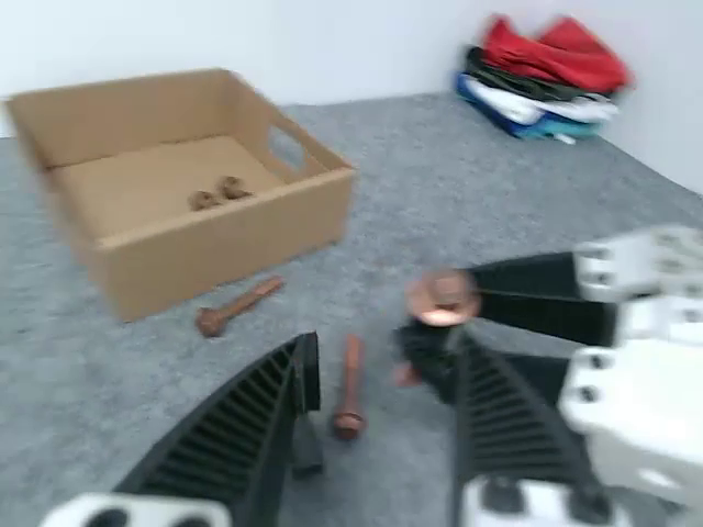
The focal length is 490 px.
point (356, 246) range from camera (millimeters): 418
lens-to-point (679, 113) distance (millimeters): 608
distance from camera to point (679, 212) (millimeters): 577
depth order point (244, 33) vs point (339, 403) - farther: point (244, 33)
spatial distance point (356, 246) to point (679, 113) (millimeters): 472
